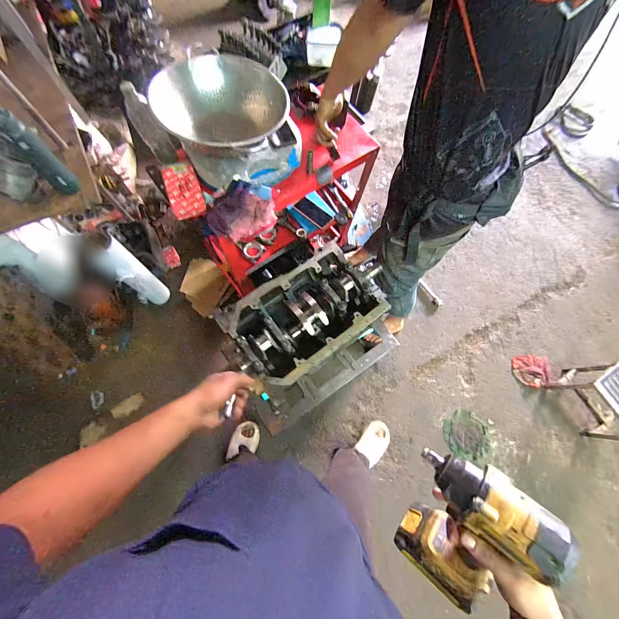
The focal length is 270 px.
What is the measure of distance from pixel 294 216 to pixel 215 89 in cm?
49.2

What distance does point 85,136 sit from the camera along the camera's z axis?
1.169 metres

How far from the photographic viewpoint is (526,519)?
10.87 inches

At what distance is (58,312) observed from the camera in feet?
4.115

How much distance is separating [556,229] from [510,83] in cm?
181.8

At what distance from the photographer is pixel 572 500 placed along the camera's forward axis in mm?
1350

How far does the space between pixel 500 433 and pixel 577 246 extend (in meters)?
1.343

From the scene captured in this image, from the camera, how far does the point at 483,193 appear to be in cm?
65.2

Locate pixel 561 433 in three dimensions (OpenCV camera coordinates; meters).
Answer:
(1.310, 0.643, 1.404)

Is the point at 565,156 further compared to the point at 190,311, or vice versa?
the point at 565,156

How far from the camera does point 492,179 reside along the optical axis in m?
0.648

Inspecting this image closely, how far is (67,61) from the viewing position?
1.544 m

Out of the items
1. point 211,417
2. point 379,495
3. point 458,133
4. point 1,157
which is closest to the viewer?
point 211,417

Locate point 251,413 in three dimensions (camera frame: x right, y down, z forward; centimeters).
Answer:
(-27.1, 48.7, 127.1)

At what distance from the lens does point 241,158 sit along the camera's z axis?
2.531 feet

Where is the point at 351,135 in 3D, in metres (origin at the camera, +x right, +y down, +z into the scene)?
(0.144, -0.602, 0.935)

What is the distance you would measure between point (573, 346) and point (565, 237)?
2.379ft

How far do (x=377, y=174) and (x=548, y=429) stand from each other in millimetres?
1742

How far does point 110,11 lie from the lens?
3.845 ft

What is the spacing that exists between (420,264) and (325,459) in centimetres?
96.8

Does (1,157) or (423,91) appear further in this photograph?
(1,157)

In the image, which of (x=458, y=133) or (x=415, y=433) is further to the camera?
(x=415, y=433)

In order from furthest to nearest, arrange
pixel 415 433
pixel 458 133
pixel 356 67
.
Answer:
pixel 415 433 → pixel 356 67 → pixel 458 133
